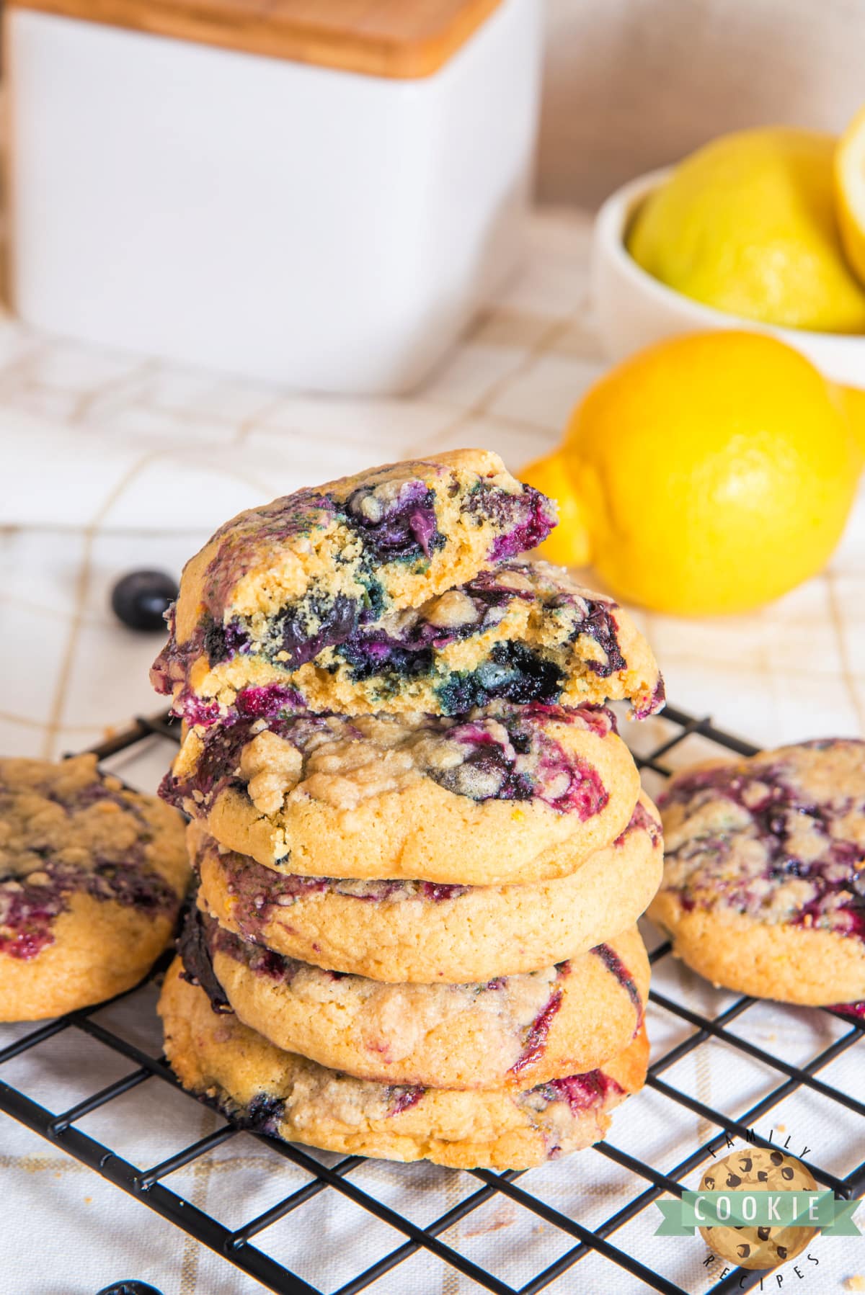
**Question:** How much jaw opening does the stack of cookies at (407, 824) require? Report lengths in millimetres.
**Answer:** 81

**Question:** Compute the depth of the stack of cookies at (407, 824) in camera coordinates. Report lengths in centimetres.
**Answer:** 39.6

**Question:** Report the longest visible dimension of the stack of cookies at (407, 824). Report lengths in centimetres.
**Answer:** 12.1

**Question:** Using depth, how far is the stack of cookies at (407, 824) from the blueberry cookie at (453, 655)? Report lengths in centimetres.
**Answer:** 3.3

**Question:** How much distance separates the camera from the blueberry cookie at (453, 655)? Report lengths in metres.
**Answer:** 0.412

